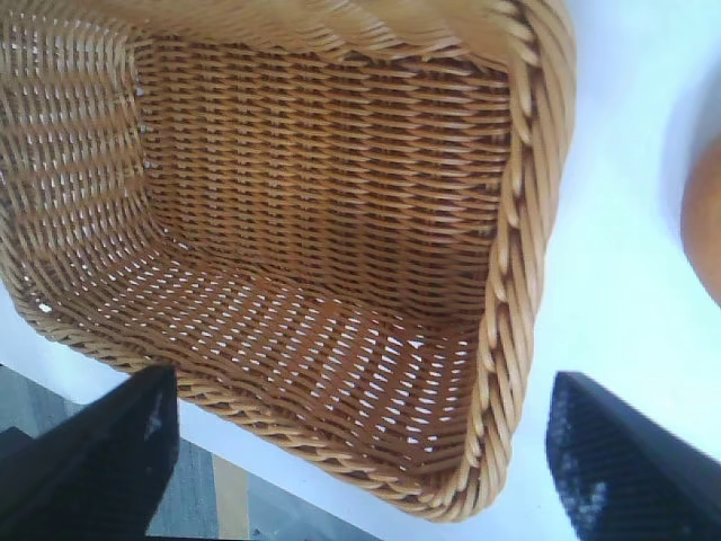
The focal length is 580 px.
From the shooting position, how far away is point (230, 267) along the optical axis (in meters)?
0.33

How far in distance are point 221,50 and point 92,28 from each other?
6.8cm

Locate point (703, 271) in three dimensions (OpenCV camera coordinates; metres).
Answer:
(0.111, 0.004, 0.191)

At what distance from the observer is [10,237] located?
30.3 cm

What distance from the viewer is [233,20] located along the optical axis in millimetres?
244

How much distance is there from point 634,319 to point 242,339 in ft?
0.59

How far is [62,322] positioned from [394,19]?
0.23 m

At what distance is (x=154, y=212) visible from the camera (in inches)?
13.83

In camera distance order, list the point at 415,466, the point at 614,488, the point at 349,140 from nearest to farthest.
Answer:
the point at 614,488
the point at 415,466
the point at 349,140

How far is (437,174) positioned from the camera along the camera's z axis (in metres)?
0.26

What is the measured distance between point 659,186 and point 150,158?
26.7cm

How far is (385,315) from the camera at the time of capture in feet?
0.96

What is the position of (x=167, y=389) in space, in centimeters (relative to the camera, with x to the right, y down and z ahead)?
(-3.8, 2.6, 11.3)

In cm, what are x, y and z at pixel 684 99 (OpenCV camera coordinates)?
(11.6, -5.7, 21.1)

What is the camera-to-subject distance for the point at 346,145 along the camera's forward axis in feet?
0.90

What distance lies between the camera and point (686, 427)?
244 mm

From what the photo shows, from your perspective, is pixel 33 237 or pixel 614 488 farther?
pixel 33 237

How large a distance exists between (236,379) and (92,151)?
15.8cm

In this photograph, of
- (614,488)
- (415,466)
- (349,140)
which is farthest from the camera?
(349,140)

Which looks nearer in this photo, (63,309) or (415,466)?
(415,466)

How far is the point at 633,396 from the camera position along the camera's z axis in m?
0.25

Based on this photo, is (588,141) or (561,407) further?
(588,141)

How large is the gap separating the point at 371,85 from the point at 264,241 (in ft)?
0.35
